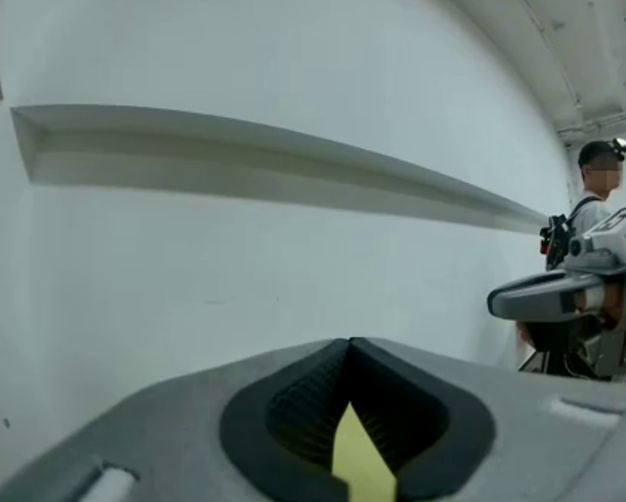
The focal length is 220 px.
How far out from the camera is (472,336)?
101.9cm

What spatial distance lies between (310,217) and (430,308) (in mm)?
660

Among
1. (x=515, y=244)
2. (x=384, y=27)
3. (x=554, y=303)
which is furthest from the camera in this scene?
(x=515, y=244)

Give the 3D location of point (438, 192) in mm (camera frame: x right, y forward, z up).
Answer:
(571, 900, 267)

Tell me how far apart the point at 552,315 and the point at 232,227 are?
2.129 feet

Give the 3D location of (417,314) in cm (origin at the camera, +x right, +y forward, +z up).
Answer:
(42.5, 85.1, -27.0)

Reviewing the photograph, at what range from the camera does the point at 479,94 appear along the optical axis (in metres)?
0.863

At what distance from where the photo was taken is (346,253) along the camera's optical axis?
73.0 cm

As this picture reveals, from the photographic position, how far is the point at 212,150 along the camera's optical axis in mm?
573

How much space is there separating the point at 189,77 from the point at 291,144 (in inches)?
11.87

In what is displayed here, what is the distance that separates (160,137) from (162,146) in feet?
0.083

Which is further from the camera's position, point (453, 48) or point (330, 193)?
point (453, 48)

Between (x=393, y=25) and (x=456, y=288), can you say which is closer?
(x=393, y=25)

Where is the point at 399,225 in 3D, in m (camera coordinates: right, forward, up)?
(0.333, 0.812, 0.099)

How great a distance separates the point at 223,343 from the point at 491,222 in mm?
1486

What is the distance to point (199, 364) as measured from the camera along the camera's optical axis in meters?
0.577

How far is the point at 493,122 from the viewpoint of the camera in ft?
2.957

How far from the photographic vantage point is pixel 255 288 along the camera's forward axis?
632 millimetres

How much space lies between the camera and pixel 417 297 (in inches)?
33.50

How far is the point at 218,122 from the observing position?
0.460 m

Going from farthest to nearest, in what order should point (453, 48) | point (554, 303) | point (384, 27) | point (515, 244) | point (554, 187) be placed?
point (554, 187) > point (515, 244) > point (453, 48) > point (384, 27) > point (554, 303)

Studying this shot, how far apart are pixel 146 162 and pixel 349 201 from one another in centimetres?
61.2

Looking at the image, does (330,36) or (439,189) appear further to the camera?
(439,189)
